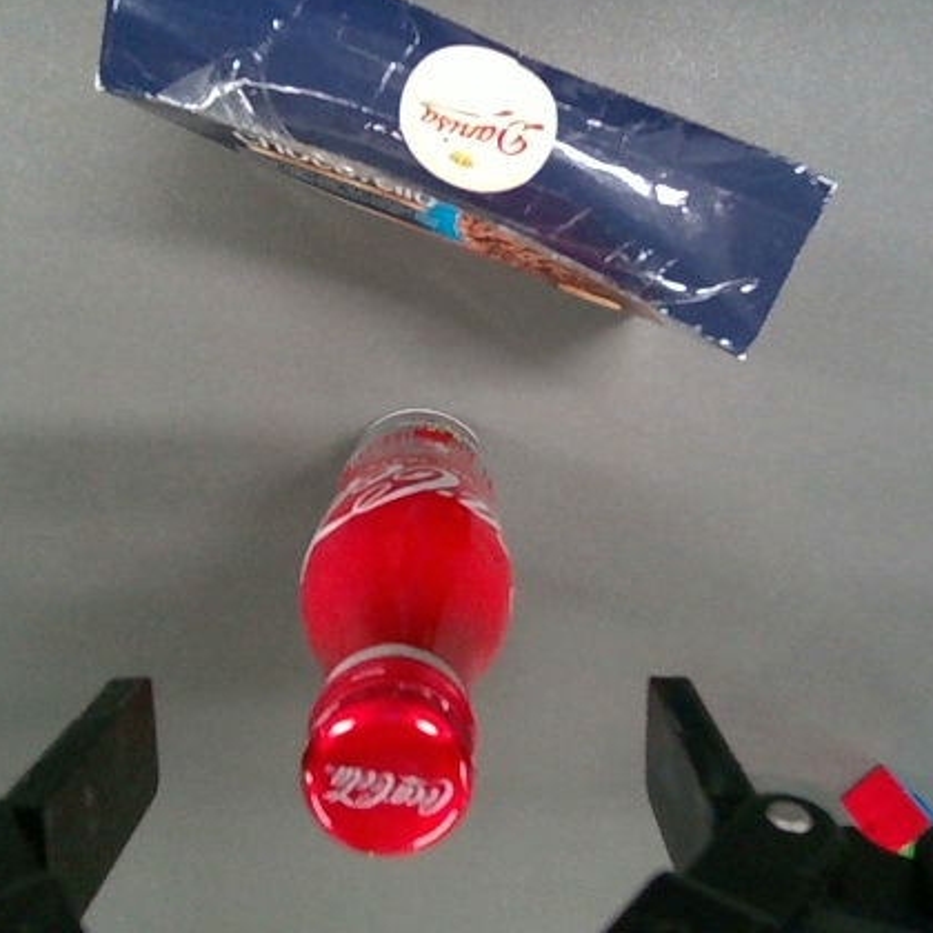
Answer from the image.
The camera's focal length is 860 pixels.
Operator: Point to the coke bottle.
Robot: column 398, row 634
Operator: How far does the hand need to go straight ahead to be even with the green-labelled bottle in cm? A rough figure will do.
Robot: No green-labelled bottle visible
